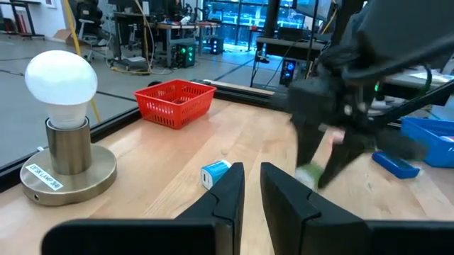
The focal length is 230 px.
Horizontally, the bulb near (62, 78) is offset from the gripper to the left.
For the fingertips to be even with the bulb near (62, 78), the arm must advance 11.6 cm.
For the arm to point straight at the bulb near (62, 78), its up/down shift in the gripper's own frame is 2.9 cm up.
